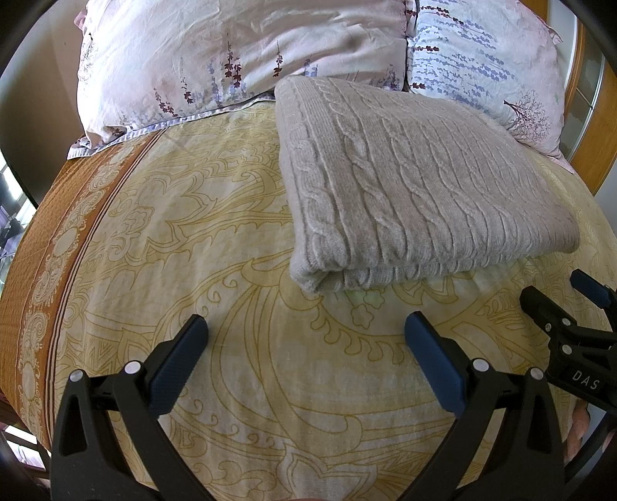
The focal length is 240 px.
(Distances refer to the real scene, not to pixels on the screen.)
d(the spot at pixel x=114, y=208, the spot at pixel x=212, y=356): 0.178 meters.
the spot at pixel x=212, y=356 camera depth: 0.104 meters.
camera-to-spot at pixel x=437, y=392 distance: 0.071 meters.
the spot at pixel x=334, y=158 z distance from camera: 0.114 meters.
